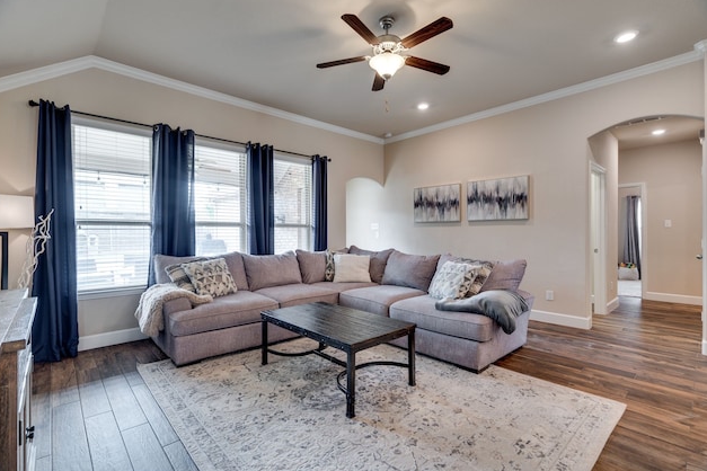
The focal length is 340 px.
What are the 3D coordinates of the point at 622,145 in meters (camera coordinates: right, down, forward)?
(4.78, -1.59, 6.14)

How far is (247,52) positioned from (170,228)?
2067mm

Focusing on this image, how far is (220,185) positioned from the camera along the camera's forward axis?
445cm

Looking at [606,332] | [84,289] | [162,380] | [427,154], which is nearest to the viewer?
[162,380]

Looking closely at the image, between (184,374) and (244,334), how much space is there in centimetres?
63

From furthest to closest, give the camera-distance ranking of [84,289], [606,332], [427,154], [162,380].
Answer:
1. [427,154]
2. [606,332]
3. [84,289]
4. [162,380]

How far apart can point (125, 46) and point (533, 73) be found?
4151mm

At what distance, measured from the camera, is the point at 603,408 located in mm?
2353

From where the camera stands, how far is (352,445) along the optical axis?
1.93 metres

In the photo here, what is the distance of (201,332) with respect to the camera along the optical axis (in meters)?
3.06

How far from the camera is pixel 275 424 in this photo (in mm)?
2139

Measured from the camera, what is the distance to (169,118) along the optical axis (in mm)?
3938

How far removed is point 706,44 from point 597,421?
3523 millimetres

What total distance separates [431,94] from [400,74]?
2.29 ft

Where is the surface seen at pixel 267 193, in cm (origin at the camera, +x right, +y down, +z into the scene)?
(-118, -58, 470)

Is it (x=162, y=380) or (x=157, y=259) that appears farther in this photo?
(x=157, y=259)

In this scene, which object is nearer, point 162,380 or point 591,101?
point 162,380

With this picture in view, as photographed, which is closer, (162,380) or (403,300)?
(162,380)

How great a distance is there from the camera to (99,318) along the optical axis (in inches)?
138

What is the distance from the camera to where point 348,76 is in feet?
12.5

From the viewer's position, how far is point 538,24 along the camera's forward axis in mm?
2872

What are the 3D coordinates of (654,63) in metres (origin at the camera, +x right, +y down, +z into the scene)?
(3.10, -1.77, 3.56)

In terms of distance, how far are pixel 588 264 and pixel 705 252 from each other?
3.33ft
